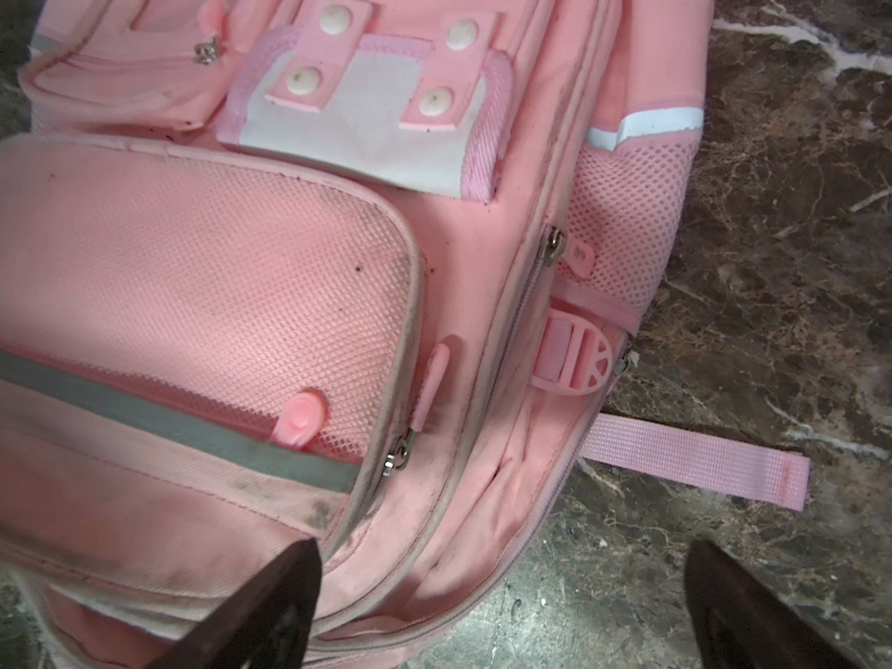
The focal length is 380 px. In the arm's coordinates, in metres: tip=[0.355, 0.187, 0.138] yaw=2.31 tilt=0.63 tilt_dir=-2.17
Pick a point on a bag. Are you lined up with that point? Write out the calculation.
Bag: at (200, 261)
Where the gripper would land, going straight down: (522, 498)
Gap right in the image ≈ -0.114 m
Gap up in the image ≈ 0.087 m
Image right, in the arm's axes = (cos(yaw), sin(yaw)) = (cos(2.31), sin(2.31)) = (-0.674, 0.739)
Image up, in the arm's axes = (-sin(yaw), cos(yaw)) = (-0.739, -0.674)
Move = gap right × image right + gap up × image up = -0.114 × (-0.674, 0.739) + 0.087 × (-0.739, -0.674) = (0.013, -0.143) m
New position = tip + move = (0.355, 0.187) + (0.013, -0.143) = (0.368, 0.044) m
Distance to move = √(0.013² + (-0.143)²) = 0.144 m
Lined up (within 0.02 m)? 0.144 ≥ 0.02, so no
